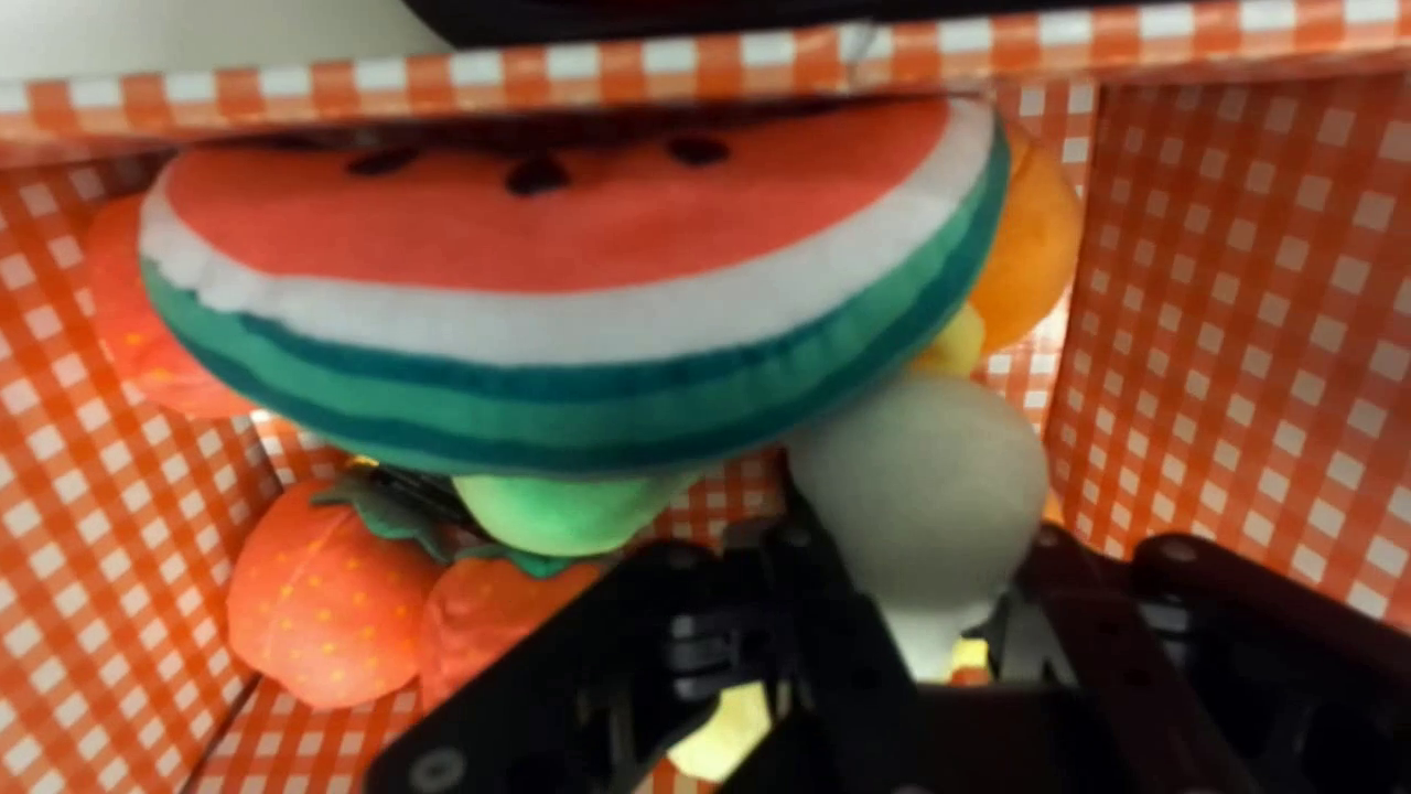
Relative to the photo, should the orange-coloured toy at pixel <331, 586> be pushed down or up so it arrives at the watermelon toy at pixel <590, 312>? Up
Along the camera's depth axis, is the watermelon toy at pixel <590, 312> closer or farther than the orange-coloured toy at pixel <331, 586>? Closer
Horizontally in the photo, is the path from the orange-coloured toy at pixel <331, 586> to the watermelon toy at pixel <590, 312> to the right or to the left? Right
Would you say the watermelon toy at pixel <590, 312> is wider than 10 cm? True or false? False
